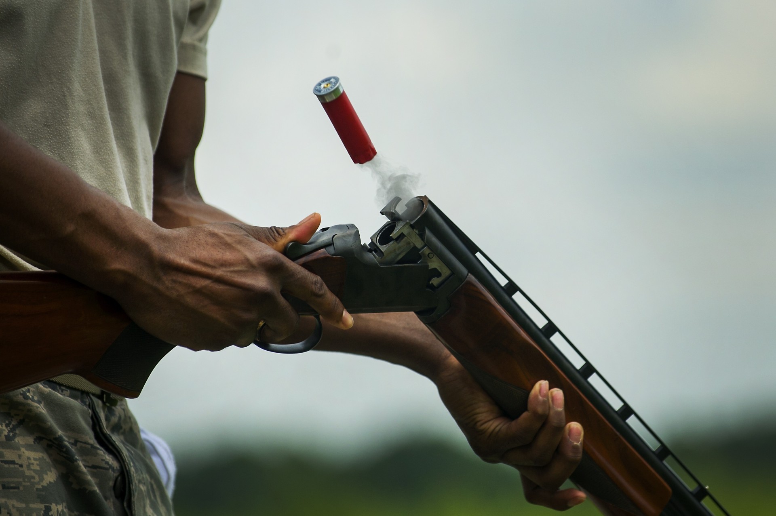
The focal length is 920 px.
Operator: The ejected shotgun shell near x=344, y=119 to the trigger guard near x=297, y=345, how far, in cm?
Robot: Best guess: 17.2 cm.
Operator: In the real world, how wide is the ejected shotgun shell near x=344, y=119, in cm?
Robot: Approximately 1.9 cm.
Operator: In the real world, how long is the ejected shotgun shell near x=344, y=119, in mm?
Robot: I'd say 68 mm.
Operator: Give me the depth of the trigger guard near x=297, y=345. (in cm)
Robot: That's 68.9 cm.
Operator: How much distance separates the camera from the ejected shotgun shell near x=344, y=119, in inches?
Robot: It's 26.9 in away.
